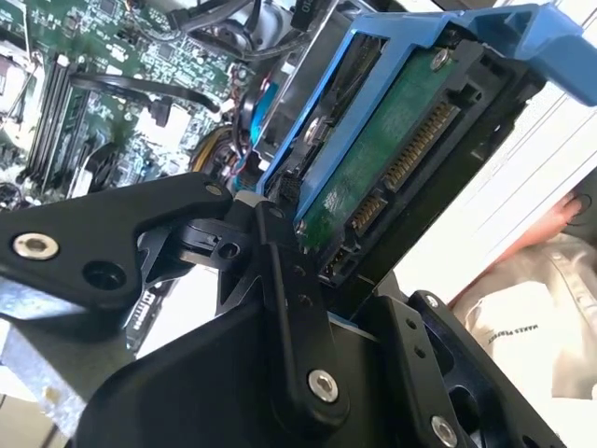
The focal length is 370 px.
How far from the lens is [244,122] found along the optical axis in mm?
291

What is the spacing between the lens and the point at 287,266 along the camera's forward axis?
0.090 meters

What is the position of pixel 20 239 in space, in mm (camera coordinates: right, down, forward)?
(-48, 3, 63)

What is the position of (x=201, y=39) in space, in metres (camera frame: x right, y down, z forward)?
(-0.089, -0.172, 0.343)

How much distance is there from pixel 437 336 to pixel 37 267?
0.101m

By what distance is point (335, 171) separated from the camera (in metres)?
0.126

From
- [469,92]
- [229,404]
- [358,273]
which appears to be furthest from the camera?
[358,273]

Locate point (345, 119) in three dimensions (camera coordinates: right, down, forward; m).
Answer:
(0.018, -0.038, 0.135)

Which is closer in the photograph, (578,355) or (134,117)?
(134,117)

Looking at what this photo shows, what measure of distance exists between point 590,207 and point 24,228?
807mm

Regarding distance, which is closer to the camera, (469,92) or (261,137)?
(469,92)

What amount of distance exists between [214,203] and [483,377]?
0.280ft

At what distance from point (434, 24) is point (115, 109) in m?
0.360

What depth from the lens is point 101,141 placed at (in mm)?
387

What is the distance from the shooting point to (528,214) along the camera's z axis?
0.460 metres

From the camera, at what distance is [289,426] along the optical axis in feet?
0.198

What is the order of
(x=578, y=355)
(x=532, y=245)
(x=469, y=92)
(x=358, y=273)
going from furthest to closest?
(x=532, y=245)
(x=578, y=355)
(x=358, y=273)
(x=469, y=92)

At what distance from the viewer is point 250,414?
2.41 inches

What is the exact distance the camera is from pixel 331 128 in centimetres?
14.7

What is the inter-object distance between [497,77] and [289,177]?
8.8 centimetres

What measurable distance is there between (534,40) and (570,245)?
0.778 m

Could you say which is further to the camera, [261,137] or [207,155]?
[207,155]

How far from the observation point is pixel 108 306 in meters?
0.062
